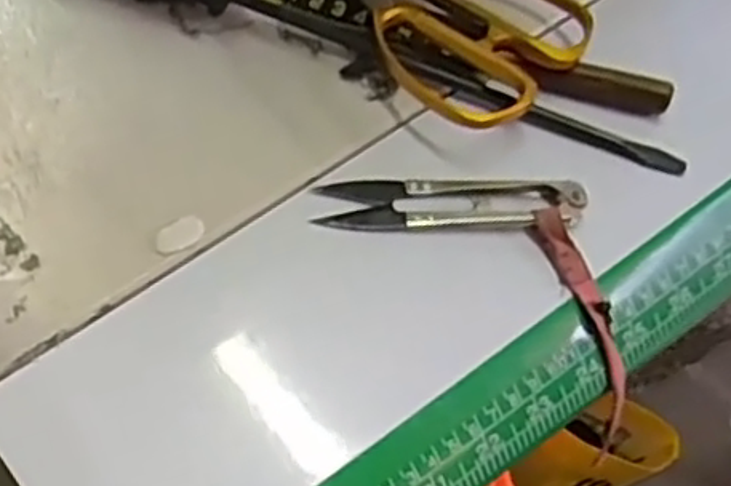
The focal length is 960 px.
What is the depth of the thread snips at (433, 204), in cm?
37.0
